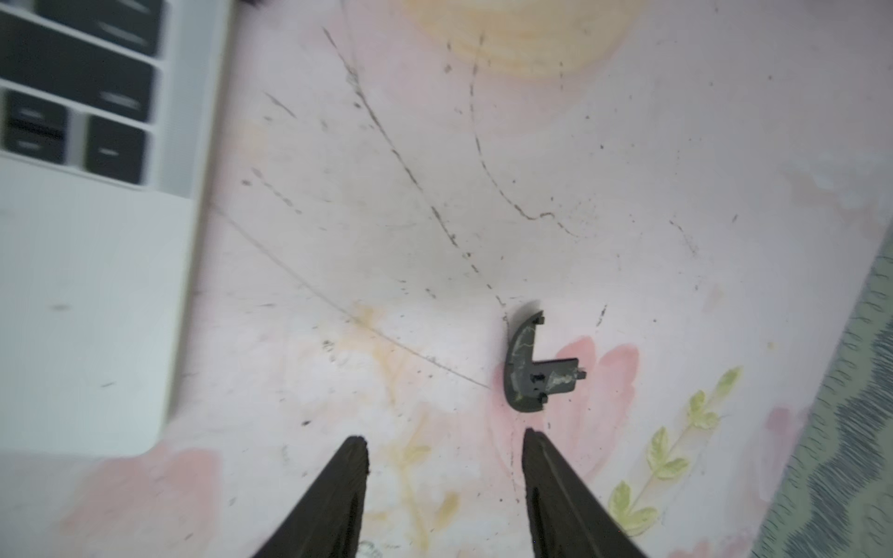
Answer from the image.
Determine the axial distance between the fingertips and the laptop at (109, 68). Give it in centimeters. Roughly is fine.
5 cm.

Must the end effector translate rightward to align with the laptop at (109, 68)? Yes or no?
No.

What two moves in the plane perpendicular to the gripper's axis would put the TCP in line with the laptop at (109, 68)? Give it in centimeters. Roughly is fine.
10 cm to the left / 10 cm up.

